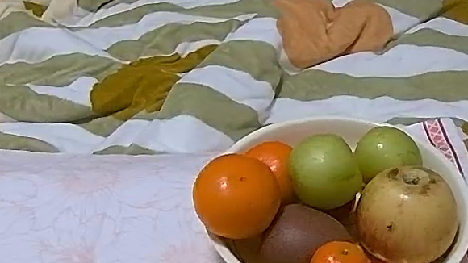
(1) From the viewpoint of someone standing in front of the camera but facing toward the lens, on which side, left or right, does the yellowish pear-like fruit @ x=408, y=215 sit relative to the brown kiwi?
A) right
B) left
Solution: B
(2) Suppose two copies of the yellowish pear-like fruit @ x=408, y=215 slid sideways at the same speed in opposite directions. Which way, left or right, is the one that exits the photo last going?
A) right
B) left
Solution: B
